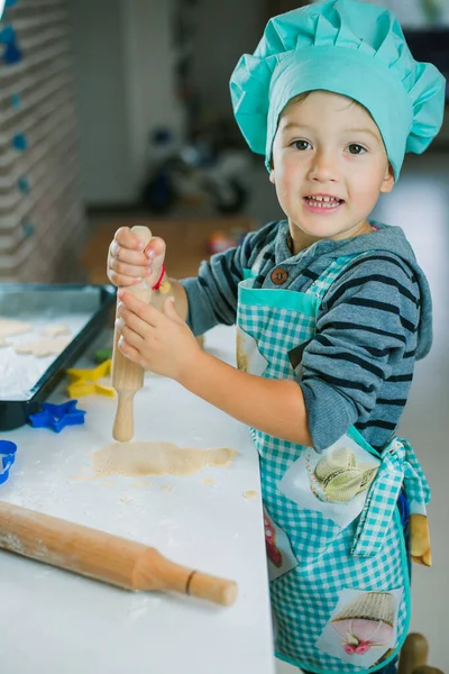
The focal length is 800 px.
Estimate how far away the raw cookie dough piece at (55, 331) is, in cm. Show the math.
Edge pixels: (40, 333), (69, 328)
Physical size across the view ≈ 4.0 cm
Apparent size = √((69 - 40)² + (333 - 328)²) = 29 px
Depth = focal length · physical size / apparent size = 800 · 4.0 / 29 = 110.3 cm
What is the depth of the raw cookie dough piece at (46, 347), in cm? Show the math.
Edge pixels: (14, 348), (68, 343)
Physical size across the view ≈ 7.2 cm
Apparent size = √((68 - 14)² + (348 - 343)²) = 54 px
Depth = focal length · physical size / apparent size = 800 · 7.2 / 54 = 106.7 cm
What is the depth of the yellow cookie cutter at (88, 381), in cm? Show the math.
Edge pixels: (67, 390), (114, 390)
Physical size across the view ≈ 5.7 cm
Apparent size = 114 - 67 = 47 px
Depth = focal length · physical size / apparent size = 800 · 5.7 / 47 = 97.0 cm
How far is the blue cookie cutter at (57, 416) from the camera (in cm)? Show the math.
Edge pixels: (28, 420), (85, 413)
Physical size across the view ≈ 6.1 cm
Apparent size = √((85 - 28)² + (420 - 413)²) = 57 px
Depth = focal length · physical size / apparent size = 800 · 6.1 / 57 = 85.6 cm
